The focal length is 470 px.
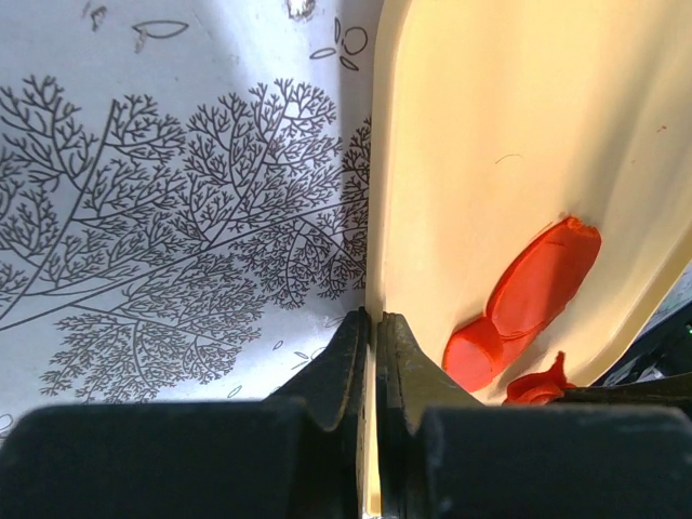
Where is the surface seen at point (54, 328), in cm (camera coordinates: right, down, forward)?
(-6.1, 1.5, 10.2)

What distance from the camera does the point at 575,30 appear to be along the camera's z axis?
0.376 feet

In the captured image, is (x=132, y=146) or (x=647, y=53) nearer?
(x=132, y=146)

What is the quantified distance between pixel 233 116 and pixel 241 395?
94 millimetres

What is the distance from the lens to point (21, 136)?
7.7 cm

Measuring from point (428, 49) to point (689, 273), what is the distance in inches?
13.58

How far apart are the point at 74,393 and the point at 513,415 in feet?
0.384

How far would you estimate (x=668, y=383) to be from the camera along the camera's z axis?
206mm

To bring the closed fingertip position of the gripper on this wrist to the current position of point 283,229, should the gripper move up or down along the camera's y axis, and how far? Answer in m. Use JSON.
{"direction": "up", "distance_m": 0.028}

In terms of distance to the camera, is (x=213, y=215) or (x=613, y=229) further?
(x=613, y=229)

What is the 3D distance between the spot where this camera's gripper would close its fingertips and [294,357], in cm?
2.9

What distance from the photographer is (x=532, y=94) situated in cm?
12.2

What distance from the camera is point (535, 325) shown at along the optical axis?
216 mm

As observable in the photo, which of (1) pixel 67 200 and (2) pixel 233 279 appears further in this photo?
(2) pixel 233 279

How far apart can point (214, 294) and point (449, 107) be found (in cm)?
7.4

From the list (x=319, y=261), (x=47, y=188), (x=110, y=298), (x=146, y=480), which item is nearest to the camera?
(x=146, y=480)

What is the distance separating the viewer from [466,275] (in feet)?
0.538

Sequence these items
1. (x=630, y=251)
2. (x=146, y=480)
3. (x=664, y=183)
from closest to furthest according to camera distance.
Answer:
(x=146, y=480) → (x=664, y=183) → (x=630, y=251)

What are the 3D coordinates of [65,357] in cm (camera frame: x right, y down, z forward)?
(-6.3, 2.2, 10.9)

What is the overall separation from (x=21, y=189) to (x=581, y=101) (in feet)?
0.458

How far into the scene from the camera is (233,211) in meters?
0.105

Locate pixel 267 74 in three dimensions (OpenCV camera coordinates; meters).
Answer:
(-0.014, -0.035, 0.089)

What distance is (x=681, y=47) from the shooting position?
5.55 inches

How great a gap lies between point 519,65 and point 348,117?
4.7cm

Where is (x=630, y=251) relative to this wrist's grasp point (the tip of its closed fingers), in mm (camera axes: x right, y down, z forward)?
(140, -25, 83)

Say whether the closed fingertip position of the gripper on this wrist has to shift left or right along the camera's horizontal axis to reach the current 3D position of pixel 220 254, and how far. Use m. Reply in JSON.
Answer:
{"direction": "left", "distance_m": 0.040}

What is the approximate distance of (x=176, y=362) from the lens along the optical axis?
0.127m
